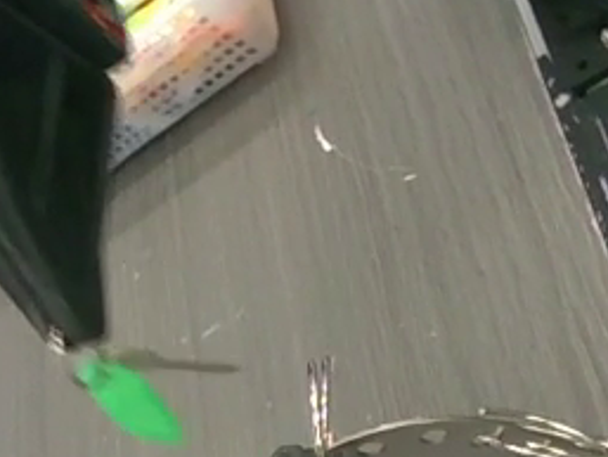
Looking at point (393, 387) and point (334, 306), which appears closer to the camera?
point (393, 387)

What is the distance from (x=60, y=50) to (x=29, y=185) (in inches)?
1.57

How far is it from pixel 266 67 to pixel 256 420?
28.3 centimetres

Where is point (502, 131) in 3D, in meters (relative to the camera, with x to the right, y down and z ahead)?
(0.117, -0.055, 0.606)

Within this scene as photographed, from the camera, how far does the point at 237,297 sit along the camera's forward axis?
690 mm

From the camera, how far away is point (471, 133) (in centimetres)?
62.1

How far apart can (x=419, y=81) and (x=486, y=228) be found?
131 millimetres

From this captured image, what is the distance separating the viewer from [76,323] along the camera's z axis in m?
0.27

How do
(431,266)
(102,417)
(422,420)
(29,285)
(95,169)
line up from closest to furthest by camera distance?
(29,285) < (95,169) < (422,420) < (431,266) < (102,417)

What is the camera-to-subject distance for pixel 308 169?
700mm

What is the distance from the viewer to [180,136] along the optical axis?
2.664 ft

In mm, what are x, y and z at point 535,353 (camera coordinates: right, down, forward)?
(120, 65, 524)

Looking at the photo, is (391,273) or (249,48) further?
(249,48)

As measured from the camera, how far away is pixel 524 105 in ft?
1.99

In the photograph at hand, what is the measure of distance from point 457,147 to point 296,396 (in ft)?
0.58

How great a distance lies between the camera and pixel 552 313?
52.8 cm

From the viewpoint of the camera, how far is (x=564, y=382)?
505 mm

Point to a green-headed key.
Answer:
(131,398)
